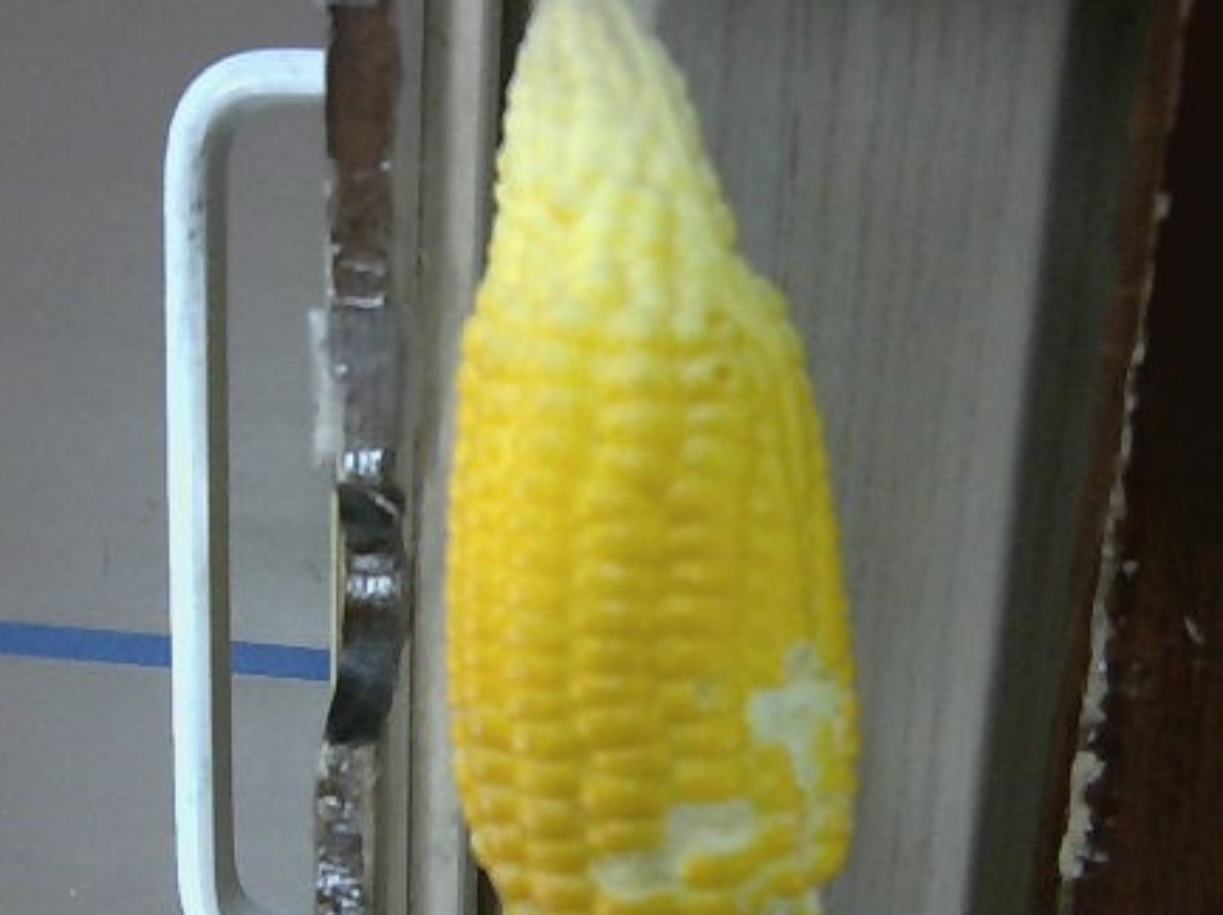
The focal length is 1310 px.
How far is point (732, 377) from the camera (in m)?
0.13
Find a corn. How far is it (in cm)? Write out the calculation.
Position in the image: (648, 659)
Edge pixels: (447, 609), (839, 576)
Size in the image = sqrt((839 - 447)^2 + (609 - 576)^2) = 393 px
True size: about 4.0 cm
Distance = focal length * true size / size in the image = 1310 * 4.0 / 393 = 13.3 cm
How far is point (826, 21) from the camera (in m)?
0.24
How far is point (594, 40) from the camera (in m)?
0.13
